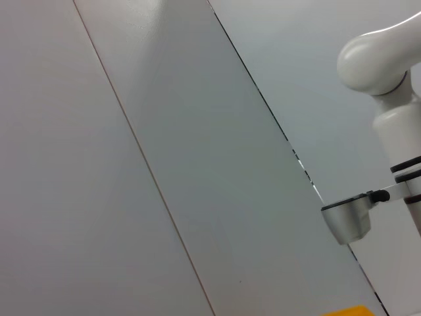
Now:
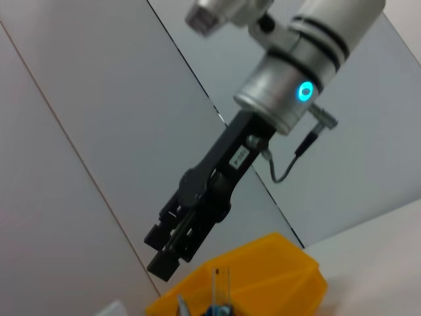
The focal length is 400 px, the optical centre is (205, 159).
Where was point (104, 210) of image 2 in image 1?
[183, 257]
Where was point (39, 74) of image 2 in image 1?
[135, 123]
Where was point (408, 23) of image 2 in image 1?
out of view
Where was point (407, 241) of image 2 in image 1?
out of view
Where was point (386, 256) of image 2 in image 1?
out of view
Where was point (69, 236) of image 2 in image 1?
[148, 280]
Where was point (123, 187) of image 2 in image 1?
[202, 235]
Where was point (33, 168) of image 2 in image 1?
[123, 210]
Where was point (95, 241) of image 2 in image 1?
[171, 288]
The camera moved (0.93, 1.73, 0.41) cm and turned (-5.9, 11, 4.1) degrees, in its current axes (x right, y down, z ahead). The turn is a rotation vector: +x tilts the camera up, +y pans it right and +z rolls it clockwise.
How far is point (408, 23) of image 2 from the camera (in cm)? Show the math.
In image 1: out of view, so can't triangulate
Depth ≈ 77.8 cm
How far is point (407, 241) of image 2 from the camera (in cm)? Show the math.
In image 1: out of view, so can't triangulate
Depth ≈ 60.6 cm
